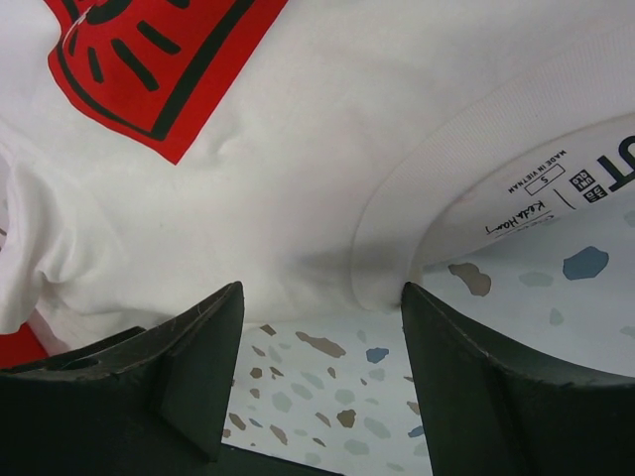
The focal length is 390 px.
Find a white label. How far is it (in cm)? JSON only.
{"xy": [580, 169], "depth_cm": 12.6}
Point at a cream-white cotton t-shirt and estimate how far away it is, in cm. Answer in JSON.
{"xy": [360, 156], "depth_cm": 15.9}
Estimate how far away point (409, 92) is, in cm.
13.9
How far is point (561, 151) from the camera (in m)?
0.127
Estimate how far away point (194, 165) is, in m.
0.200
